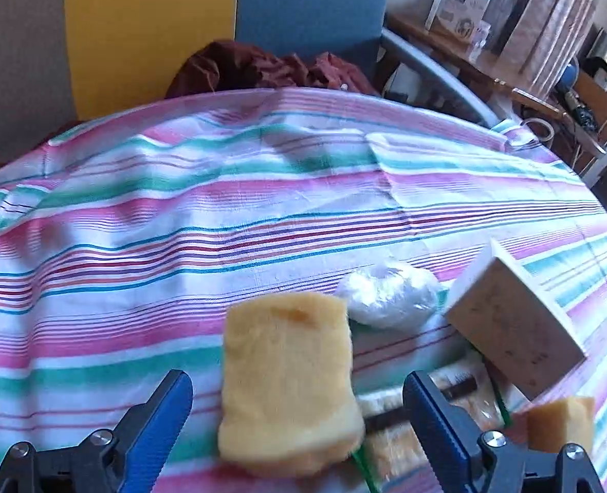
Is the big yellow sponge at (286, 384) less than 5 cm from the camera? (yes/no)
No.

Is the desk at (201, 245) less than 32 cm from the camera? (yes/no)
Yes.

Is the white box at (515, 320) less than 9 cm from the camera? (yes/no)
No.

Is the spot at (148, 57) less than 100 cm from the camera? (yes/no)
Yes.

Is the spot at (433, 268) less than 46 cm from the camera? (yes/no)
Yes.

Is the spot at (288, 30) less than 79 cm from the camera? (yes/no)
Yes.

